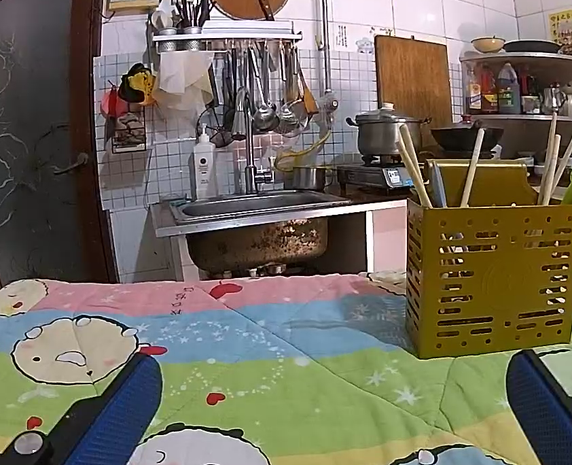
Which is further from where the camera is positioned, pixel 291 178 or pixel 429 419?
pixel 291 178

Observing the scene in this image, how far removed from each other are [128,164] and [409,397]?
1485mm

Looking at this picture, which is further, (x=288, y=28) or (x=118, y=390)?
(x=288, y=28)

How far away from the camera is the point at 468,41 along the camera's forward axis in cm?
196.1

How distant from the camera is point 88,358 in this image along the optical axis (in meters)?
0.351

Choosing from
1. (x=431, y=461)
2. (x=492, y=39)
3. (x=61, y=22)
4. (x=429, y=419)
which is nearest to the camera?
(x=431, y=461)

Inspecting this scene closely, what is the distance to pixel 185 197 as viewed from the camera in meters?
1.618

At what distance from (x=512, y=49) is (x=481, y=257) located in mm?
2000

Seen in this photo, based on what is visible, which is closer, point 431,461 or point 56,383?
point 431,461

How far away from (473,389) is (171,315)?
321 mm

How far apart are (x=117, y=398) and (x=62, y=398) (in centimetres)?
25.7

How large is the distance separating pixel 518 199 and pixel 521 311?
0.397 ft

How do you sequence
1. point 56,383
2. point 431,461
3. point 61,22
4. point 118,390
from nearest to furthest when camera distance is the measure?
point 118,390 < point 431,461 < point 56,383 < point 61,22

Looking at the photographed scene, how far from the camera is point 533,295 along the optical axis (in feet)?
1.024

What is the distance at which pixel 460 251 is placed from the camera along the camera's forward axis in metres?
0.313

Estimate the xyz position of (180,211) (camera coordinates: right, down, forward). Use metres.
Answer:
(-0.339, -0.069, 1.318)

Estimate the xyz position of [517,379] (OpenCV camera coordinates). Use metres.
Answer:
(0.061, 0.039, 0.094)

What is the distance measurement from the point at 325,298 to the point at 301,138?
1316 millimetres

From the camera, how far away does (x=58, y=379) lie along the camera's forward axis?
31.0 cm

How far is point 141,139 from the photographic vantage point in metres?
1.353

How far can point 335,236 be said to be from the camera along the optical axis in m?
1.376

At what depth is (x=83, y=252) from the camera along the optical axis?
1.532 m

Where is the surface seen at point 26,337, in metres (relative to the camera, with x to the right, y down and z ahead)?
(-0.281, 0.109, 0.379)
